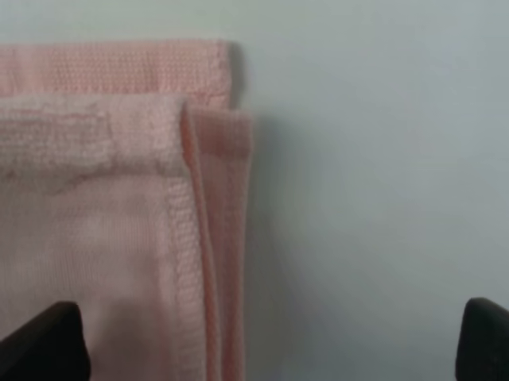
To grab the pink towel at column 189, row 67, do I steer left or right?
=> left
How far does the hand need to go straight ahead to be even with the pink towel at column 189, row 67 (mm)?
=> 47
